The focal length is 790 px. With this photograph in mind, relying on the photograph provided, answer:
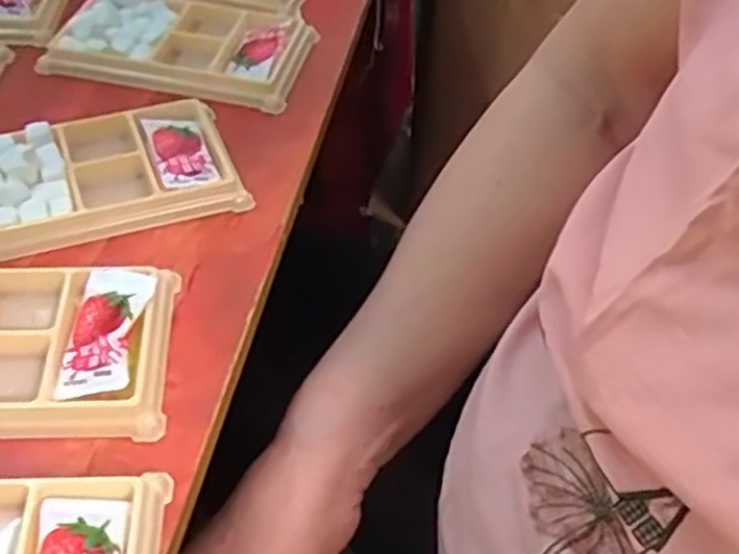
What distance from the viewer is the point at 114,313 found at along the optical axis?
0.977 ft

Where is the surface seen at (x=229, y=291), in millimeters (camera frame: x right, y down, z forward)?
(-59, 6, 329)

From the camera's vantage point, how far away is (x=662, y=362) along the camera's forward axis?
0.203 metres

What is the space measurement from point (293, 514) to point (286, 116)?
0.670ft

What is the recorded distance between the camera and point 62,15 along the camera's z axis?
0.458 metres

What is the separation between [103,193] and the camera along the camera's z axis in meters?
0.365

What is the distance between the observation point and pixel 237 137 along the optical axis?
1.323ft

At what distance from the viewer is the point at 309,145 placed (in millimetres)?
398

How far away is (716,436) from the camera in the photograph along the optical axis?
0.188m

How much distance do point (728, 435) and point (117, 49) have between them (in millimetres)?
360

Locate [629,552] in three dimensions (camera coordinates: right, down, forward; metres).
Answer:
(0.080, 0.086, 0.247)

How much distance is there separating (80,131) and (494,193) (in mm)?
200

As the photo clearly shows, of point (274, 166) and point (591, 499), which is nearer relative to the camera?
point (591, 499)

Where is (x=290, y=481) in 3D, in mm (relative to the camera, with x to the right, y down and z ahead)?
(-33, 86, 328)

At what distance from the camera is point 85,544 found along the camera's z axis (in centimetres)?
23.9

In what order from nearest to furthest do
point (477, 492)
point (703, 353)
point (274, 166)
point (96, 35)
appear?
1. point (703, 353)
2. point (477, 492)
3. point (274, 166)
4. point (96, 35)

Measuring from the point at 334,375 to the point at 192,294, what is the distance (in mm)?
71

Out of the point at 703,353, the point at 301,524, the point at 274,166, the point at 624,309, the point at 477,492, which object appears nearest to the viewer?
the point at 703,353

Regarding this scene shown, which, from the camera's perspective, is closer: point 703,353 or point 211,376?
point 703,353

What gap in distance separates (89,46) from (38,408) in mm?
233

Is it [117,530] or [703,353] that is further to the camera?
[117,530]

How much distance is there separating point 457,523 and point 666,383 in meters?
0.120

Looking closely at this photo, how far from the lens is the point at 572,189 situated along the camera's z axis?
35.9 centimetres
